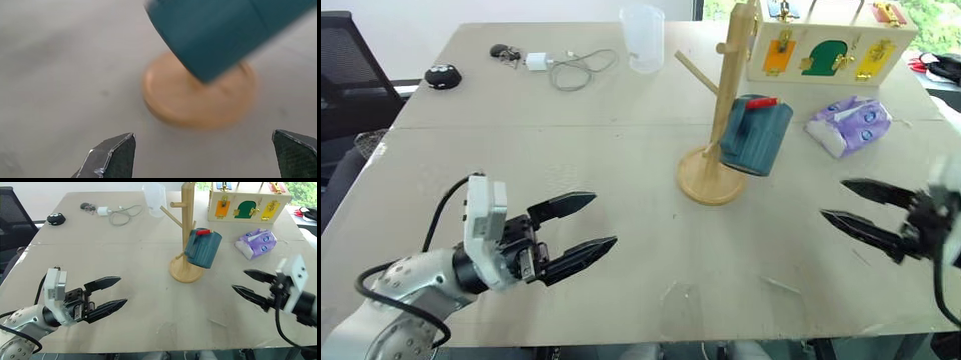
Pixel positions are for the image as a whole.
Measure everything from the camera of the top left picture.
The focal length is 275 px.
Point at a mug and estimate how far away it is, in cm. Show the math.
Location: (236, 8)
Edges: (148, 13), (305, 13)
Apparent span = 305 - 148 = 157 px
True span ≈ 10.9 cm
Depth = focal length × true span / apparent span = 275 × 10.9 / 157 = 19.1 cm
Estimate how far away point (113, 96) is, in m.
0.31
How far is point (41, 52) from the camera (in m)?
0.36
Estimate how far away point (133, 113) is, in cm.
29.1
